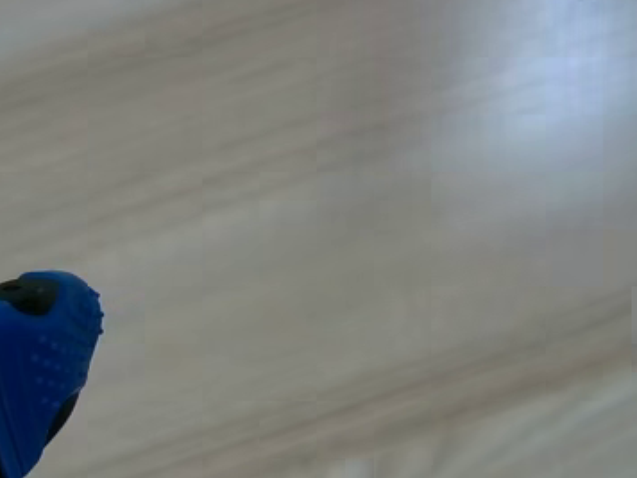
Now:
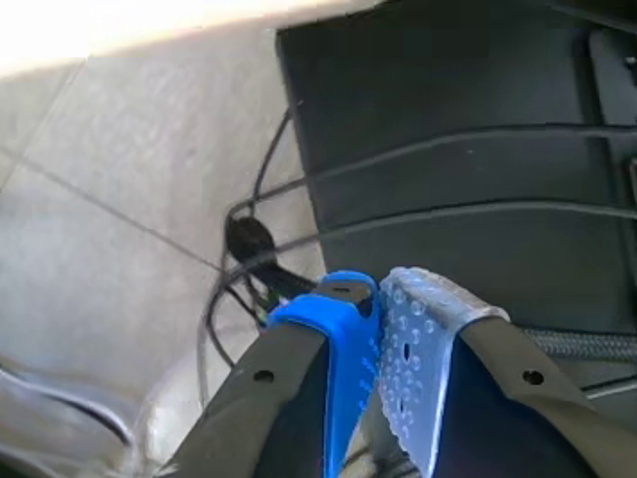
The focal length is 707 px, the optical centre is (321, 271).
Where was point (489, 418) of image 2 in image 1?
on the gripper
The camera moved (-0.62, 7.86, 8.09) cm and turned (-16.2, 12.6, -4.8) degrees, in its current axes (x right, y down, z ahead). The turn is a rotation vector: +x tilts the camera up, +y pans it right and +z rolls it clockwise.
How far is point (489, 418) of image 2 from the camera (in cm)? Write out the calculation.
Same point in image 1: it moves with the camera, so can't triangulate
Estimated depth ~ 9.1 cm
